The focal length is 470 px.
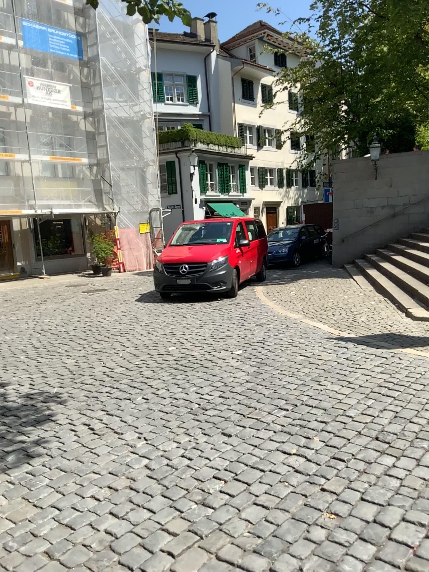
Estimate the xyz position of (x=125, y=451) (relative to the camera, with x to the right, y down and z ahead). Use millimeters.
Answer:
(-634, 1174, 3305)

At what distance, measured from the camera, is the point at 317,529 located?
233 cm

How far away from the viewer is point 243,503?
260 centimetres

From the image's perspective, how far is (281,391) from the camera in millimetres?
4262

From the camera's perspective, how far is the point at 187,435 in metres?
3.50

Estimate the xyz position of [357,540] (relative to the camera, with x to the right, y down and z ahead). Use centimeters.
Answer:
(67, 121, 222)

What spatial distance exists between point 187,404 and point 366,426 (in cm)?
149

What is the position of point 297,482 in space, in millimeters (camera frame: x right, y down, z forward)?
(485, 1175, 2787)

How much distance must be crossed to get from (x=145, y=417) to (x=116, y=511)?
1.29 m

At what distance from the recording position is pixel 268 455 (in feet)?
10.3

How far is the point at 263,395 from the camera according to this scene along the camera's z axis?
13.8 feet

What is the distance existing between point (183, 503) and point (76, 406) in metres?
1.81

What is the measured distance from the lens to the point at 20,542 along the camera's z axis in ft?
7.75

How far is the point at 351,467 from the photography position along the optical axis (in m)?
2.95

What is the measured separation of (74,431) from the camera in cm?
368
